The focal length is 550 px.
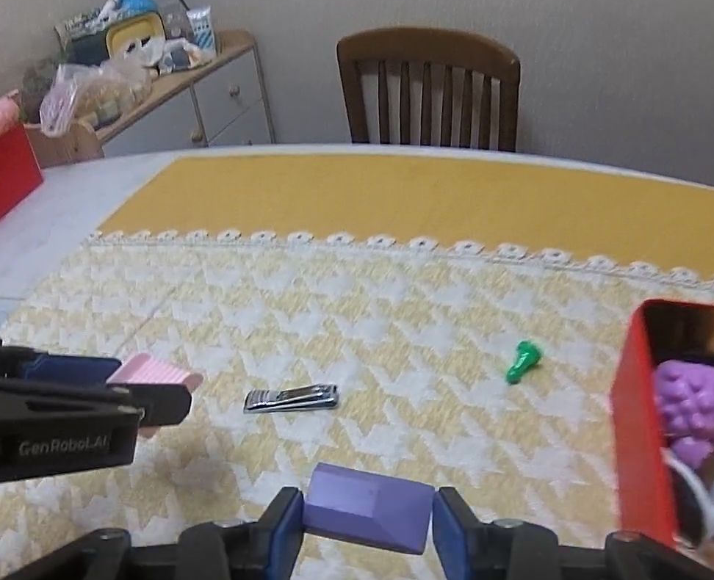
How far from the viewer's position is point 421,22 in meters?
1.11

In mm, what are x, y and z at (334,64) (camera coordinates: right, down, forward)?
(-55, -540, 1223)

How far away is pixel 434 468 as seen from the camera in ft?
0.89

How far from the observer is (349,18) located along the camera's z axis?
114.5 cm

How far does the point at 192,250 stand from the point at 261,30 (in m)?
0.94

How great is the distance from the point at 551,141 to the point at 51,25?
3.776 feet

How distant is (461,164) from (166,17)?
0.92 metres

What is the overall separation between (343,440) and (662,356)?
19.1 centimetres

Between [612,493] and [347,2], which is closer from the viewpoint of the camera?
[612,493]

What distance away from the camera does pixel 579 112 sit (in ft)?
3.70

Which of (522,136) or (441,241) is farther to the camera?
(522,136)

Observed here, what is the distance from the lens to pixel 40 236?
0.59 metres

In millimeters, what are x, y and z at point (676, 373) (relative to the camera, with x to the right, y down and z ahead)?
(158, 36, 236)

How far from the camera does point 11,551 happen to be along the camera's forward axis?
0.25 metres

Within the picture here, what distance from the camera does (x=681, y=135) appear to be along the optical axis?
1071 mm

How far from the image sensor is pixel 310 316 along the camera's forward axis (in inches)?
15.17

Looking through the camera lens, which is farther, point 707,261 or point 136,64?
point 136,64
